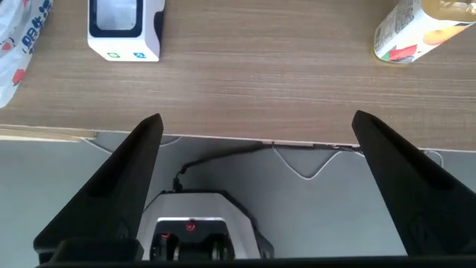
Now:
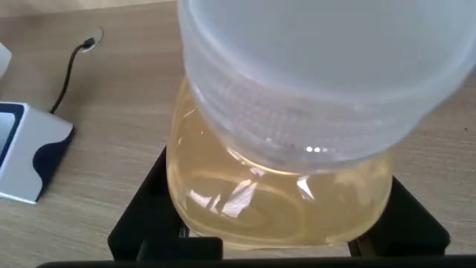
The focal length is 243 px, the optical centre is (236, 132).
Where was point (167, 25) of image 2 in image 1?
out of view
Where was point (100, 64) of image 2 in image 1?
out of view
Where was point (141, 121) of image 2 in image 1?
out of view
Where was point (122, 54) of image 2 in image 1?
out of view
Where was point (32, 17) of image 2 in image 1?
out of view
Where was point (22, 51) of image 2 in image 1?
out of view
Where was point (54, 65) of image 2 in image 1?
out of view
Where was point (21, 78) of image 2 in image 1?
out of view
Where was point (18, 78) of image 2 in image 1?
out of view
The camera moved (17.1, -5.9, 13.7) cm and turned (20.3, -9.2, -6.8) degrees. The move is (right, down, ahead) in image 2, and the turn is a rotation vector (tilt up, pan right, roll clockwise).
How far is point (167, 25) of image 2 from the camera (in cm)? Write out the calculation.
Match in image 1: out of view, so can't triangulate
Depth by eye ≈ 40.8 cm
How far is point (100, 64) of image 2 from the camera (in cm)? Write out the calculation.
Match in image 1: out of view, so can't triangulate
Depth by eye ≈ 39.9 cm
